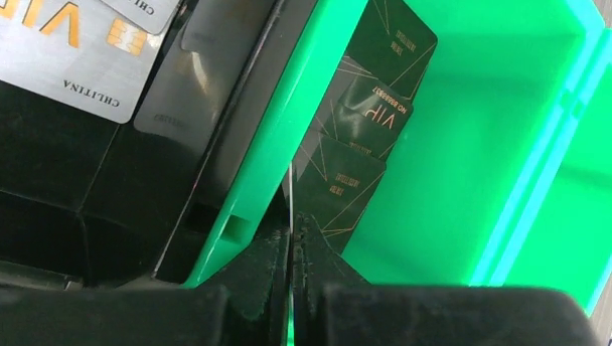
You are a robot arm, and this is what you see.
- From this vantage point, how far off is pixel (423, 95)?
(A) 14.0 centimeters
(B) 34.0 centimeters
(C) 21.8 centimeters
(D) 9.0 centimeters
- (C) 21.8 centimeters
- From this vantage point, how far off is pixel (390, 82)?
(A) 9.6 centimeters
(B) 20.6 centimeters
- (B) 20.6 centimeters
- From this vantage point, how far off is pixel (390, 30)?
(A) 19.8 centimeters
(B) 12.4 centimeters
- (A) 19.8 centimeters
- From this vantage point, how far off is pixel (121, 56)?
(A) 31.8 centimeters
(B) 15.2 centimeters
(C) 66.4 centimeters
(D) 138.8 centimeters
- (B) 15.2 centimeters
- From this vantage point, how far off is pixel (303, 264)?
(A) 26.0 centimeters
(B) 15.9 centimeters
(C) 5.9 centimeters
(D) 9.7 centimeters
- (D) 9.7 centimeters
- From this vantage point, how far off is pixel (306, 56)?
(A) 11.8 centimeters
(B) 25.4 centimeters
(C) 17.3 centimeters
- (A) 11.8 centimeters
